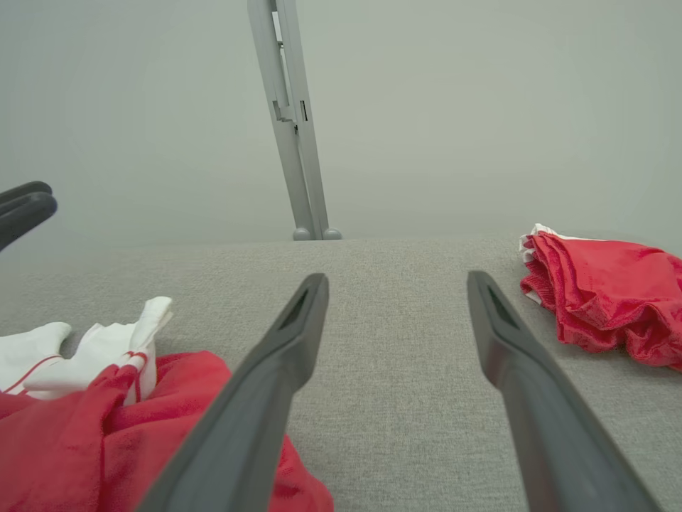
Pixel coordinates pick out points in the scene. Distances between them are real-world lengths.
1. How far does pixel (317,23) sit from pixel (26,287)? No need to be exact.
552 millimetres
2. Say the depth of pixel (255,28). No need to be exact.
610 millimetres
3. I need to know: is pixel (26,287) over 300 millimetres from the camera?
yes
